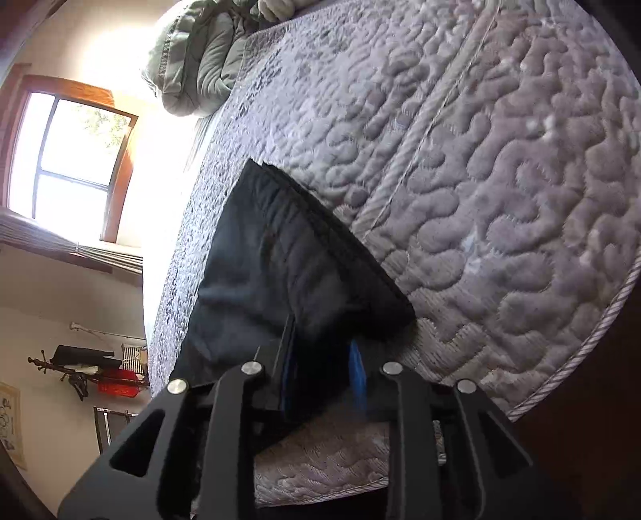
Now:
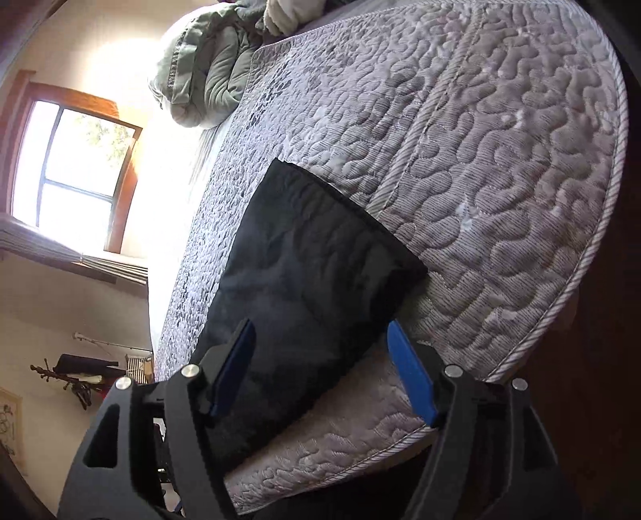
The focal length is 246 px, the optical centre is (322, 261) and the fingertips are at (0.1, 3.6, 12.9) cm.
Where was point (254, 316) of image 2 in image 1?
[227, 336]
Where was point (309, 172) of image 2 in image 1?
[289, 176]
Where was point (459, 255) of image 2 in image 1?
[459, 304]
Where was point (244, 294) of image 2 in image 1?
[217, 309]
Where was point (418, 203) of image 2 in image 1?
[414, 226]
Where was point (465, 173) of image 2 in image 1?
[477, 195]
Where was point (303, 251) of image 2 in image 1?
[271, 268]
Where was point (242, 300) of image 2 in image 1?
[215, 315]
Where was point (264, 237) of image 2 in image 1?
[236, 248]
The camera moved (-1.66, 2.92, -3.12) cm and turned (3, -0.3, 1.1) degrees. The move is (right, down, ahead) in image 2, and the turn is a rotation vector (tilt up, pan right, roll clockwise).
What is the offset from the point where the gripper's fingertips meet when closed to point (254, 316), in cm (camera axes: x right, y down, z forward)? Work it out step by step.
In image 1: (227, 336)
Lens distortion: too large to triangulate
Depth by eye: about 23.3 cm
Right of the camera: about -6.7 cm
Down from the camera: about 5.4 cm
From the fingertips = (right, down, depth) - fingertips = (-6.7, 5.4, 23.3) - (0.1, 3.6, 12.9) = (-6.8, 1.8, 10.4) cm
If I closed now, would that point be between the fingertips? no
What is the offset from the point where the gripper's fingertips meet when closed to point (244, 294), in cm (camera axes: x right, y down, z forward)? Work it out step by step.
In image 1: (217, 309)
Lens distortion: too large to triangulate
Depth by eye: about 25.5 cm
Right of the camera: about -8.3 cm
Down from the camera: about 3.6 cm
From the fingertips = (right, down, depth) - fingertips = (-8.3, 3.6, 25.5) - (0.1, 3.6, 12.9) = (-8.4, 0.0, 12.6) cm
If I closed now, would that point be between the fingertips? no
